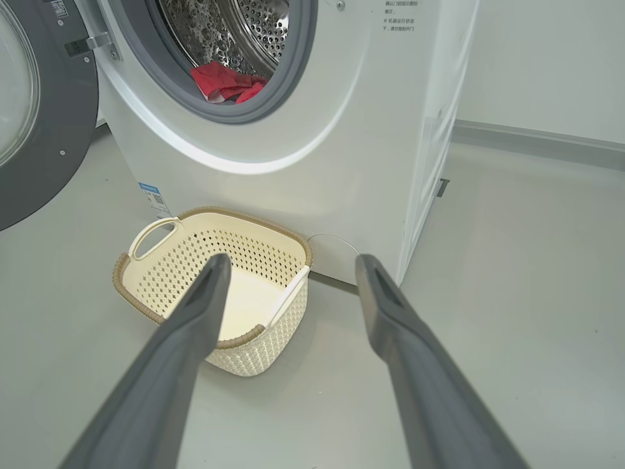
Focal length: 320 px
Question: Determine whether point (588, 247) or point (291, 445) is closer to the camera.
Answer: point (291, 445)

Question: Looking at this photo, what's the depth of point (334, 389)?
Answer: 49.1 centimetres

Question: Point to the clothes.
Answer: (223, 80)

